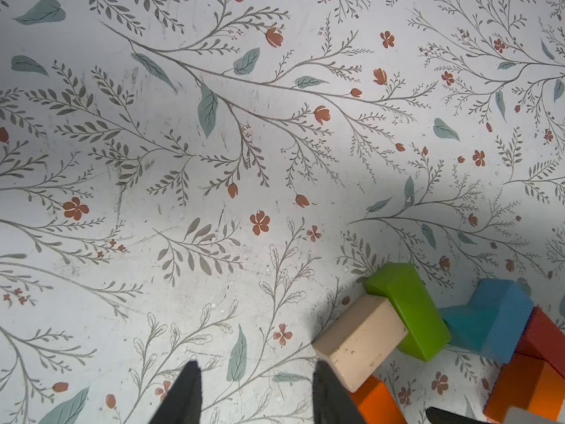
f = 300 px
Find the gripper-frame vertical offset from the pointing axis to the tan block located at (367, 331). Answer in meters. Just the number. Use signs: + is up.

-0.080

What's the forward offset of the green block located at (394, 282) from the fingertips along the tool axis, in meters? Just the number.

0.111

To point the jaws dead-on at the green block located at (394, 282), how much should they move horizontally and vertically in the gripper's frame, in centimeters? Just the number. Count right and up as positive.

(10.2, -6.0)

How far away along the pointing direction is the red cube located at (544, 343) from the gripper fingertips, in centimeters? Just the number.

11.1

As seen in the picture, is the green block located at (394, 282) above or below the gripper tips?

Above.

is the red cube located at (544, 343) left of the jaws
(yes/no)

No.

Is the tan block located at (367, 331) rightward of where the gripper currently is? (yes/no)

Yes.

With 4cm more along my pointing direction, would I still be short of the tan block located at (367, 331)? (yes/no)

Yes.

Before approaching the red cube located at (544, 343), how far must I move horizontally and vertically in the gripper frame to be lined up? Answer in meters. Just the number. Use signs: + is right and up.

(0.239, -0.120)

